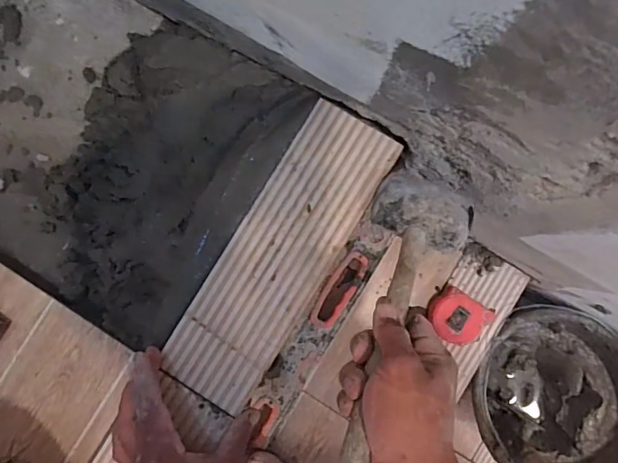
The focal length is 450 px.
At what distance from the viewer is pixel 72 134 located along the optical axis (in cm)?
51.0

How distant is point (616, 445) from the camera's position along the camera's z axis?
72.0 cm

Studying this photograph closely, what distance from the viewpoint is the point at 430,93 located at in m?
0.312

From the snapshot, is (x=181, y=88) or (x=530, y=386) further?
(x=530, y=386)

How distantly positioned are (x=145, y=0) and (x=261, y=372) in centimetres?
41.4

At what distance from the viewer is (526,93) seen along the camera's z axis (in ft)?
0.811

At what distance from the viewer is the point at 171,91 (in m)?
0.485

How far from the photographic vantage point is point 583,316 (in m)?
0.671

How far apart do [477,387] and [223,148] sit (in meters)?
0.514

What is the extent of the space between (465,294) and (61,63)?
59.5 centimetres

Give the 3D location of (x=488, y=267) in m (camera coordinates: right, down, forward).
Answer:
(0.267, 0.053, 0.679)

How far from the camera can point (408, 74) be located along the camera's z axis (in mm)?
306

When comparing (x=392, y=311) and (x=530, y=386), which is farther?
(x=530, y=386)

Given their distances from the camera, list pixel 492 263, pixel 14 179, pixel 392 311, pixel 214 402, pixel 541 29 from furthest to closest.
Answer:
pixel 492 263, pixel 14 179, pixel 214 402, pixel 392 311, pixel 541 29

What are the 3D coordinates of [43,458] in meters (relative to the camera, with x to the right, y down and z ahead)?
(-0.269, 0.230, 0.460)

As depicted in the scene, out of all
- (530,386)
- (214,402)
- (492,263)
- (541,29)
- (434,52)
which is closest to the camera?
(541,29)

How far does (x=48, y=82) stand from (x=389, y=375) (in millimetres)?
494

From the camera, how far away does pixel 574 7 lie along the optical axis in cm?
17.7

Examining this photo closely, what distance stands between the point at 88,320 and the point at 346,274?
36.5 cm

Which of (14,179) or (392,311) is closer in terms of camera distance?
(392,311)

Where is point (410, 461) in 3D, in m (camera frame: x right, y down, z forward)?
(0.062, 0.140, 0.278)

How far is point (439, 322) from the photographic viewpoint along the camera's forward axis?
636 mm

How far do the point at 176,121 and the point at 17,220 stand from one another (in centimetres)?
21.8
